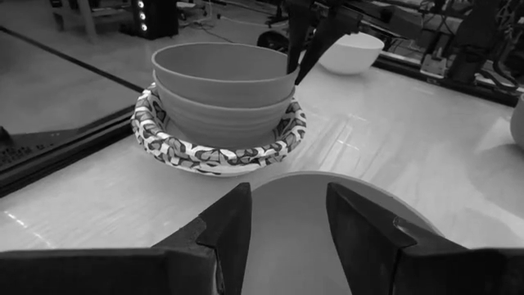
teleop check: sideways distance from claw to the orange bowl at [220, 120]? left by 5.1 centimetres
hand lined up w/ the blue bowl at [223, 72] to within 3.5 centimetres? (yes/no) no
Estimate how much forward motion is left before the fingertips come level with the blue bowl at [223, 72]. 25.3 centimetres
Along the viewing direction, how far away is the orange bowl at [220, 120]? 24.5 centimetres
